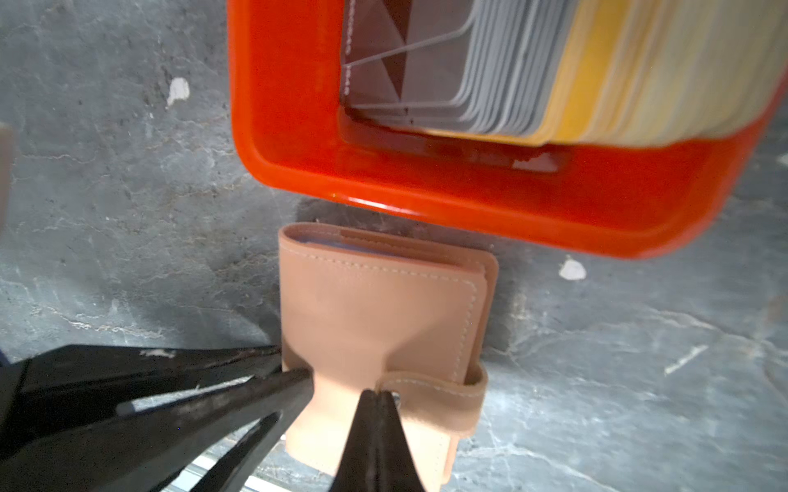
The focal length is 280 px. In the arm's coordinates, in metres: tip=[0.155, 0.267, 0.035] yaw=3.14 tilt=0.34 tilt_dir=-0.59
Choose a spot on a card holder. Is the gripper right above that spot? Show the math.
Card holder: pixel (387, 299)
Where the gripper would land: (380, 385)
Error right in the image ~ 0.002 m
Error up in the image ~ 0.034 m
Image right, in the arm's axes = (cos(yaw), sin(yaw)) = (cos(3.14), sin(3.14)) = (-1.000, 0.002)
Image up, in the arm's axes = (-sin(yaw), cos(yaw)) = (-0.002, -1.000)
Move = error right * image right + error up * image up = 0.002 * (-1.000, 0.002) + 0.034 * (-0.002, -1.000) = (-0.002, -0.034) m
Target = tip + move = (0.155, 0.267) + (-0.002, -0.034) = (0.153, 0.233) m
Distance to move = sqrt((-0.002)**2 + (-0.034)**2) = 0.034 m
Lined up (within 0.02 m)? 0.034 >= 0.02, so no
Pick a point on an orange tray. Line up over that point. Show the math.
Orange tray: pixel (669, 206)
Where the gripper would land: (380, 385)
Error right in the image ~ 0.058 m
Error up in the image ~ 0.068 m
Image right, in the arm's axes = (cos(yaw), sin(yaw)) = (cos(3.14), sin(3.14)) = (-1.000, 0.002)
Image up, in the arm's axes = (-sin(yaw), cos(yaw)) = (-0.002, -1.000)
Move = error right * image right + error up * image up = 0.058 * (-1.000, 0.002) + 0.068 * (-0.002, -1.000) = (-0.058, -0.068) m
Target = tip + move = (0.155, 0.267) + (-0.058, -0.068) = (0.097, 0.199) m
Distance to move = sqrt((-0.058)**2 + (-0.068)**2) = 0.089 m
Lined up before moving (within 0.02 m)? 0.089 >= 0.02, so no
